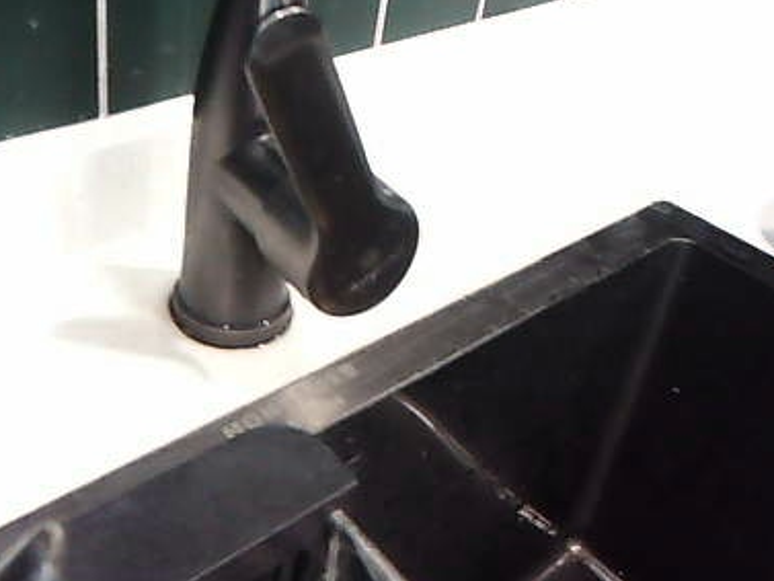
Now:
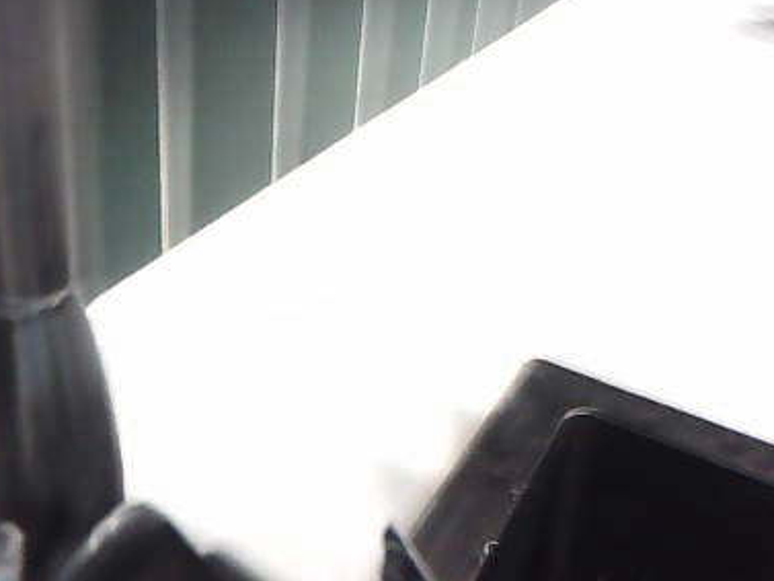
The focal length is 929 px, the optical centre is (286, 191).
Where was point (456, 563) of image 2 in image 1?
[538, 293]
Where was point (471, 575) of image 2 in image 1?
[546, 303]
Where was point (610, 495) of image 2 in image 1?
[695, 313]
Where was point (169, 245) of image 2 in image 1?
[380, 41]
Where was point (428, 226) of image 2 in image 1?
[611, 100]
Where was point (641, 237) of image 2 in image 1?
out of view
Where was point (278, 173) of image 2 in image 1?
[482, 13]
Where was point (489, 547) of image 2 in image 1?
[568, 294]
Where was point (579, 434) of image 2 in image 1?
[679, 256]
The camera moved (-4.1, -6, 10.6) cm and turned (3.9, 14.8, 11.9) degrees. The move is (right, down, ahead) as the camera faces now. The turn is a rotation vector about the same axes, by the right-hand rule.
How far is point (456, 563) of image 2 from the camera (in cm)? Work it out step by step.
Same point in image 1: (538, 293)
Lens distortion: small
Corrected for the turn = (538, 293) rotated by (-3.9, -14.8, -11.9) degrees = (316, 324)
Parallax in y = 324 - 563 = -239 px
Pixels from centre = 324 - 191 = 133 px
Depth = (focal length * move down - pixels from centre * move ahead) / parallax = (929 * (-6) - 133 * 10.6) / (-239) = (-5574 - 1409.8) / (-239) = -6983.8 / (-239) = 29.2 cm
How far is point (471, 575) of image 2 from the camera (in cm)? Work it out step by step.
Same point in image 1: (546, 303)
Lens distortion: small
Corrected for the turn = (546, 303) rotated by (-3.9, -14.8, -11.9) degrees = (325, 332)
Parallax in y = 332 - 575 = -243 px
Pixels from centre = 332 - 191 = 141 px
Depth = (focal length * move down - pixels from centre * move ahead) / parallax = (929 * (-6) - 141 * 10.6) / (-243) = (-5574 - 1494.6) / (-243) = -7068.6 / (-243) = 29.1 cm
